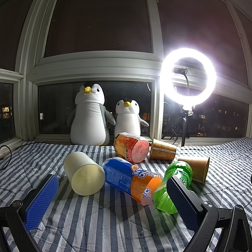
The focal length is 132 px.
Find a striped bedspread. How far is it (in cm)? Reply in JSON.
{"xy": [112, 236], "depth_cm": 15.6}
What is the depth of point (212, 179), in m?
0.282
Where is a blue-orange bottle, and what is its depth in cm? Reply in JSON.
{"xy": [131, 180], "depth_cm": 23.3}
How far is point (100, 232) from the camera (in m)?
0.164
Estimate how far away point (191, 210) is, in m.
0.065
